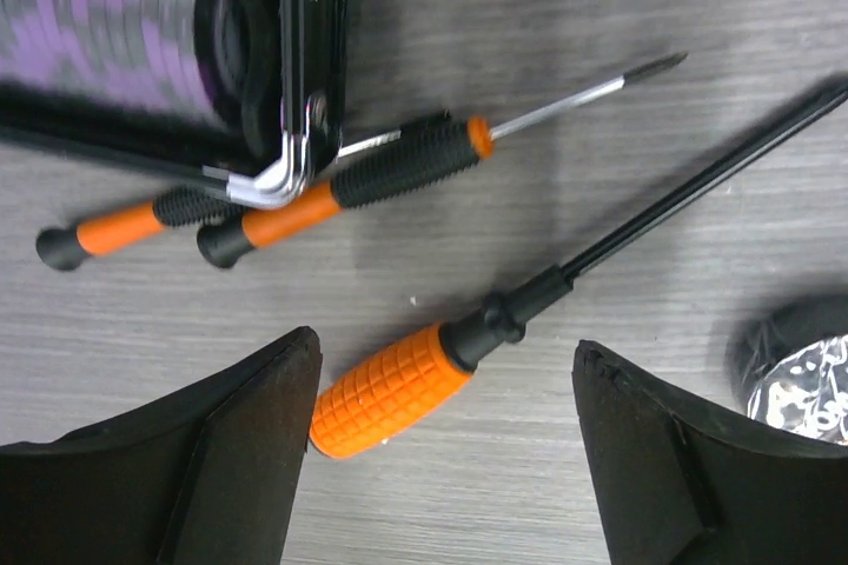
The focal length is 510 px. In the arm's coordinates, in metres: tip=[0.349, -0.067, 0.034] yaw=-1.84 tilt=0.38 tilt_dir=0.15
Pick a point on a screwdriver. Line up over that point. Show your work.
Screwdriver: pixel (419, 159)
Where the gripper would land: (449, 330)
Error right in the picture ≈ -0.007 m
Error up in the picture ≈ 0.053 m
Picture right, in the arm's axes = (cos(yaw), sin(yaw)) = (cos(-1.84), sin(-1.84)) = (-0.266, -0.964)
Picture up, in the arm's axes = (-sin(yaw), cos(yaw)) = (0.964, -0.266)
Move = error right × picture right + error up × picture up = -0.007 × (-0.266, -0.964) + 0.053 × (0.964, -0.266) = (0.053, -0.007) m
New position = tip + move = (0.349, -0.067) + (0.053, -0.007) = (0.402, -0.074) m
Length of the move = √(0.053² + (-0.007)²) = 0.053 m
Lined up before the move (within 0.02 m)? 0.053 ≥ 0.02, so no
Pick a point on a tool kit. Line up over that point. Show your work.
Tool kit: pixel (179, 88)
Where the gripper would land: (449, 330)
Error right in the picture ≈ -0.046 m
Error up in the picture ≈ 0.074 m
Picture right, in the arm's axes = (cos(yaw), sin(yaw)) = (cos(-1.84), sin(-1.84)) = (-0.266, -0.964)
Picture up, in the arm's axes = (-sin(yaw), cos(yaw)) = (0.964, -0.266)
Move = error right × picture right + error up × picture up = -0.046 × (-0.266, -0.964) + 0.074 × (0.964, -0.266) = (0.084, 0.025) m
New position = tip + move = (0.349, -0.067) + (0.084, 0.025) = (0.433, -0.042) m
Length of the move = √(0.084² + 0.025²) = 0.088 m
Lined up before the move (within 0.02 m)? 0.088 ≥ 0.02, so no
